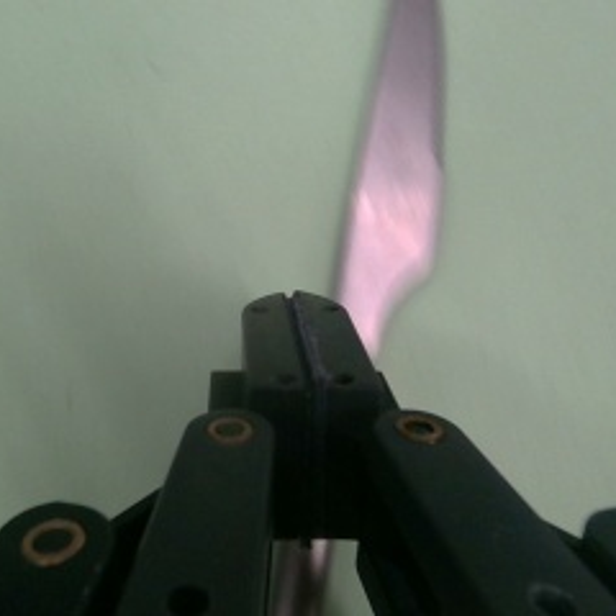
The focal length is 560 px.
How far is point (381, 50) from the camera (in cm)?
14.6
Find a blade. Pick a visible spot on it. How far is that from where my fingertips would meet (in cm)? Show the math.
Where the fingertips would meet: pixel (281, 340), depth ≈ 11.2 cm
Blade: pixel (399, 180), depth ≈ 14.0 cm
Forward = object depth - fingertip depth = 14.0 - 11.2 = 2.8 cm
Right of the fingertips ≈ 3.2 cm
Down from the fingertips ≈ -3.8 cm
Straight-line distance = sqrt(forward^2 + right^2 + down^2) = sqrt(2.8^2 + 3.2^2 + (-3.8)^2) = 5.7 cm
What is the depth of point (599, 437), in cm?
12.4
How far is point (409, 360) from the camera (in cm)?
13.3
